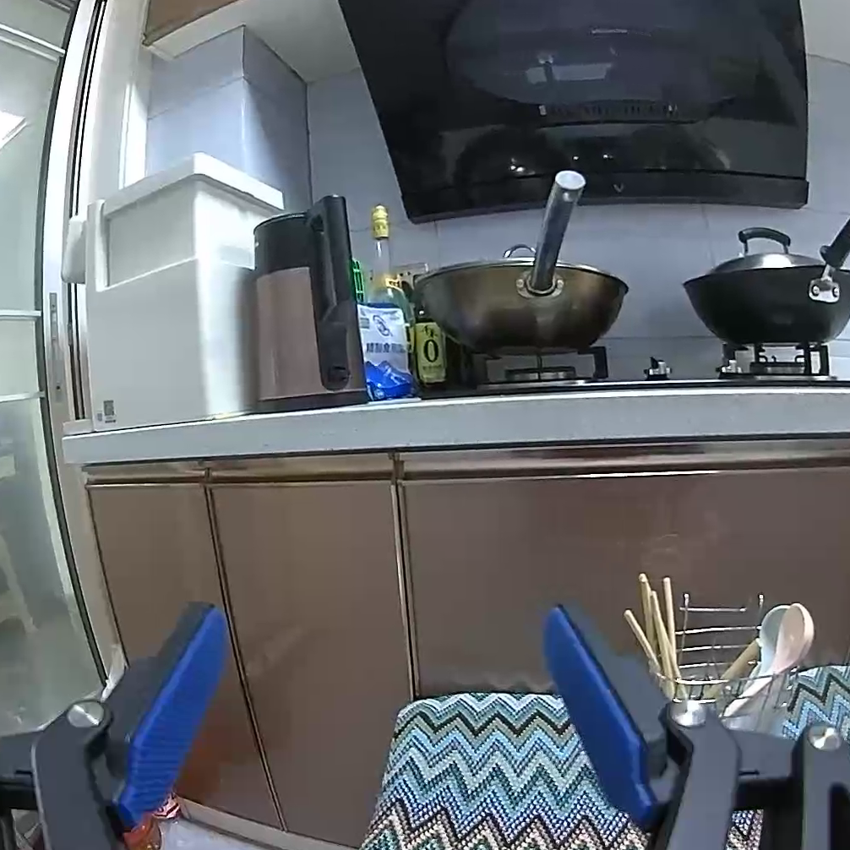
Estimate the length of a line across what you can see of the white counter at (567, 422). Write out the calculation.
Physical span ≈ 5.3 cm
Edge pixels: (566, 392), (568, 445)
Apparent span = √((568 − 566)² + (445 − 392)²) = 53 px
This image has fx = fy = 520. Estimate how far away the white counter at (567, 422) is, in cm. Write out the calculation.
Depth = focal length × physical span ÷ apparent span = 520 × 5.3 ÷ 53 = 52.0 cm
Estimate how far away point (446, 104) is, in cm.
79.5
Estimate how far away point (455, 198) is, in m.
0.971
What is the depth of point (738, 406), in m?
0.430
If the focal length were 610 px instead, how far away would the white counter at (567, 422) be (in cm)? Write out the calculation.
Depth = focal length × physical span ÷ apparent span = 610 × 5.3 ÷ 53 = 61.0 cm
